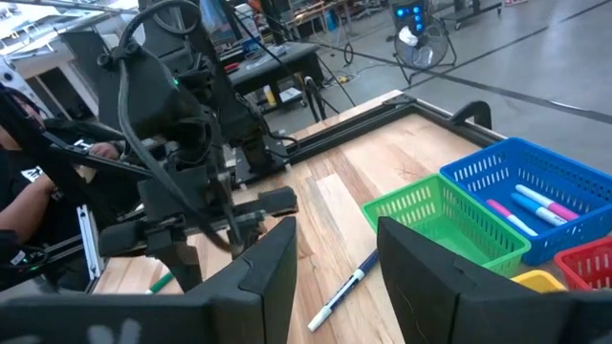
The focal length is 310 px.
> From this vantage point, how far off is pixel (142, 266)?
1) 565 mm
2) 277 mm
1
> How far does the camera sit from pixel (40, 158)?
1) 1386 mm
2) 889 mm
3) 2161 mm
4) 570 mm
4
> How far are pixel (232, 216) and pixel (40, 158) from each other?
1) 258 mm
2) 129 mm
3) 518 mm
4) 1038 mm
3
